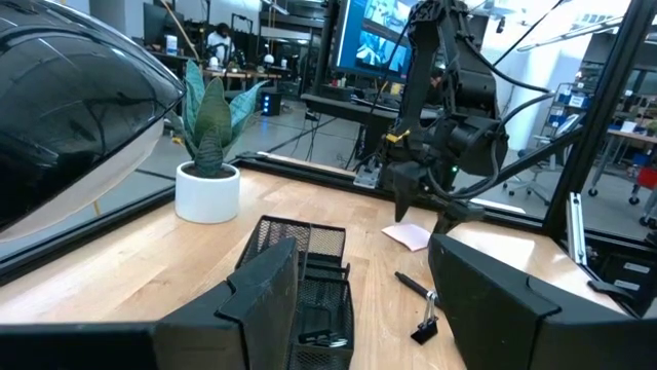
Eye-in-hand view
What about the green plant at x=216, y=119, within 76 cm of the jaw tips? Yep
